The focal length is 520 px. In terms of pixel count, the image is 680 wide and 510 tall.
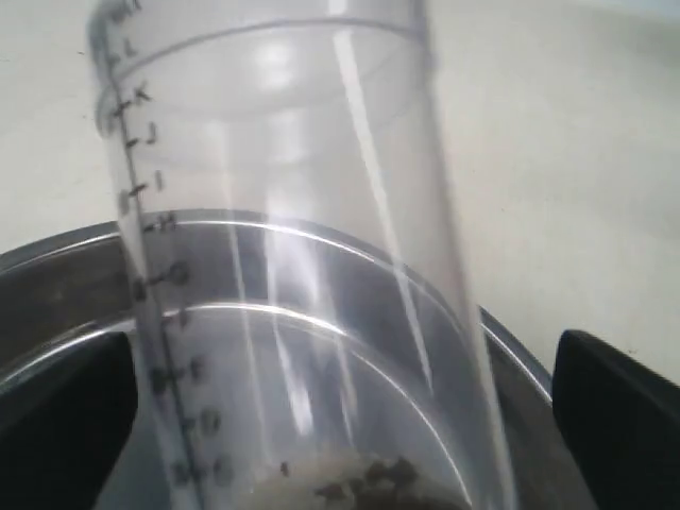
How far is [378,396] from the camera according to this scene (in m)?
0.201

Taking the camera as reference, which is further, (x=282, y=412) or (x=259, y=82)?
(x=259, y=82)

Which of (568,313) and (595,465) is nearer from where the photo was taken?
(595,465)

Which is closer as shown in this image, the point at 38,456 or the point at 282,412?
the point at 38,456

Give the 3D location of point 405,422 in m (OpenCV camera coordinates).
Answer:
(0.025, 0.071, 0.196)

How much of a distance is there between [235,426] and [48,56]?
0.290 meters

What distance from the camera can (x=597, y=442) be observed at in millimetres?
103

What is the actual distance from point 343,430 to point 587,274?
16.2cm

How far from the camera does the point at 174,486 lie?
0.169 m

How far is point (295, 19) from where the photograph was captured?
17.66 inches

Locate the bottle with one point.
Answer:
(288, 213)

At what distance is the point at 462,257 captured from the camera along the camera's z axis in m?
0.270

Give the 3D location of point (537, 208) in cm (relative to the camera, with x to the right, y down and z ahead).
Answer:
(11.8, -1.3, 31.1)

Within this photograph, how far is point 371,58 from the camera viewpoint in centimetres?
42.4

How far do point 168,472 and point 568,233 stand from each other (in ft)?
0.781

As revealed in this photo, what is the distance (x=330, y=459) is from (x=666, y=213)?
268 millimetres

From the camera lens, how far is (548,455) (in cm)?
17.2

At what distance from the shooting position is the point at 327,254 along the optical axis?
0.217 m
